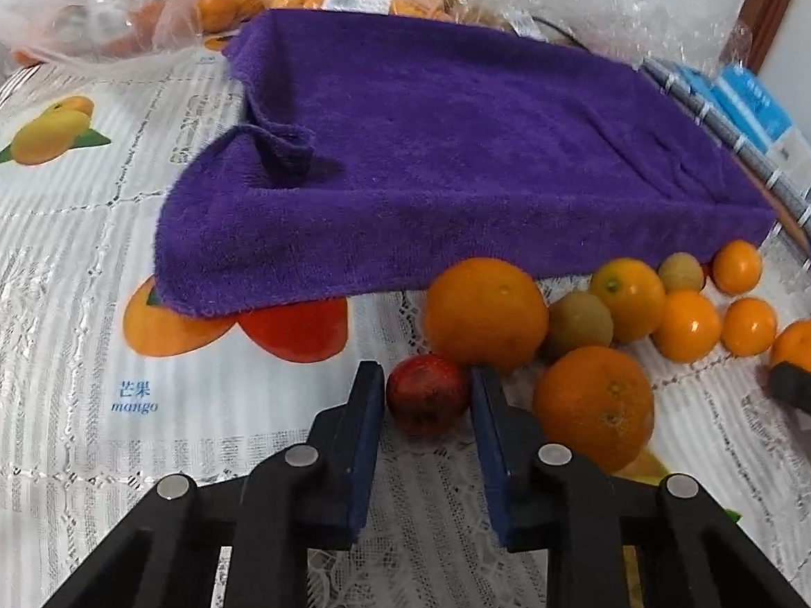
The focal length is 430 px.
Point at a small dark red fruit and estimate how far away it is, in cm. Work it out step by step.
Position in the image: (428, 393)
Edges: (427, 353), (427, 439)
Span in pixels = 439 − 353 = 86 px
Actual span ≈ 2.5 cm
Depth = focal length × actual span ÷ span in pixels = 430 × 2.5 ÷ 86 = 12.5 cm
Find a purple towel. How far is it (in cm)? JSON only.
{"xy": [453, 159], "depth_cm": 21.1}
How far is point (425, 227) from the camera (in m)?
0.141
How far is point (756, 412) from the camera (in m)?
0.153
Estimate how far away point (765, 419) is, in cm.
15.2
